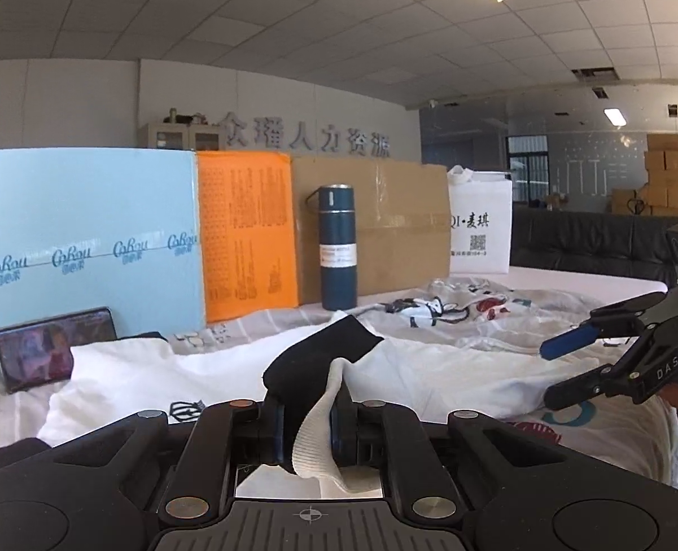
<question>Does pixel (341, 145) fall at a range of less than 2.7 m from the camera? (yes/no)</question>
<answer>no</answer>
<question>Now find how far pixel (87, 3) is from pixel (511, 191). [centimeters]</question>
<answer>325</answer>
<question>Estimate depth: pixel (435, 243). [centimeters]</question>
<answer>97</answer>
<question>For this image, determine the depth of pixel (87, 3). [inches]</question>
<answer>90</answer>
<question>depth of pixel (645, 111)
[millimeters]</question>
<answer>4633</answer>
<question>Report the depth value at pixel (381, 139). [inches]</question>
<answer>240</answer>
